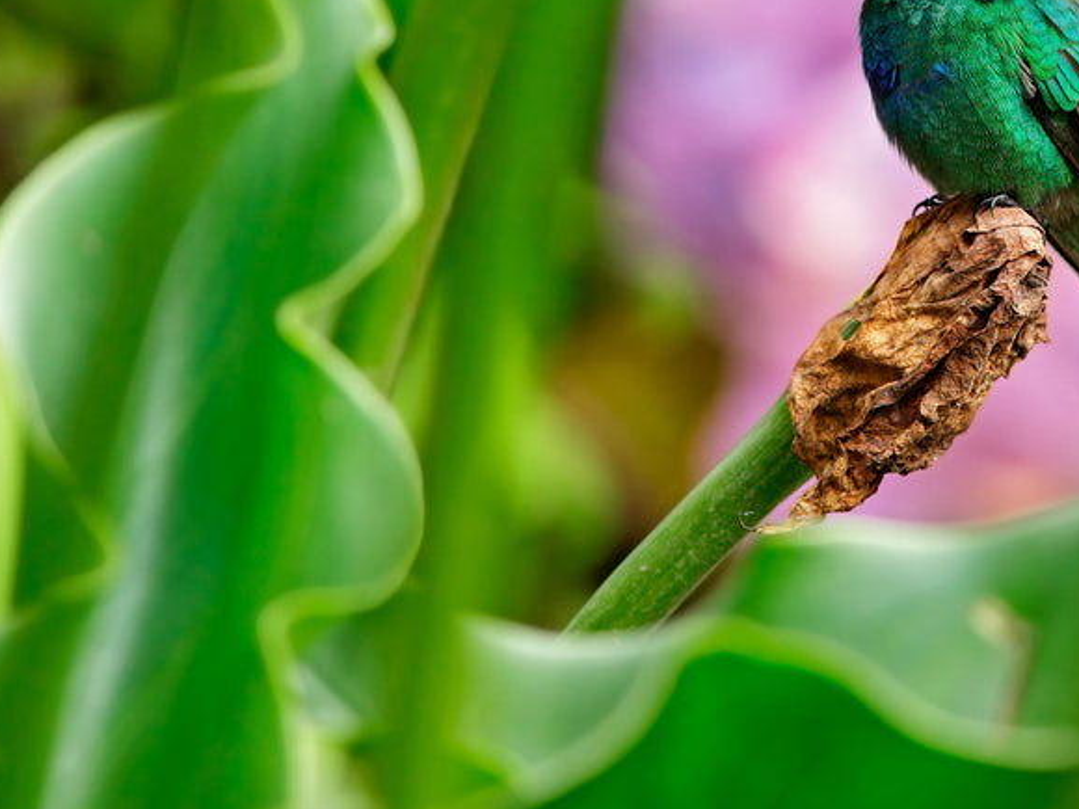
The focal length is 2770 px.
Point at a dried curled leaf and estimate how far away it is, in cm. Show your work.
Position in the image: (918, 350)
Opposite edges: (791, 521), (1025, 212)
Apparent span = sqrt((1025 - 791)**2 + (521 - 212)**2) = 388 px
Physical span ~ 4.9 cm
Depth = focal length * physical span / apparent span = 2770 * 4.9 / 388 = 35.0 cm
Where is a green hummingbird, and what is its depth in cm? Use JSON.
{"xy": [1048, 125], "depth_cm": 40.7}
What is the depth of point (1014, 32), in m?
0.412
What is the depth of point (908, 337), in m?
0.348
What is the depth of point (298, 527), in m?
0.391
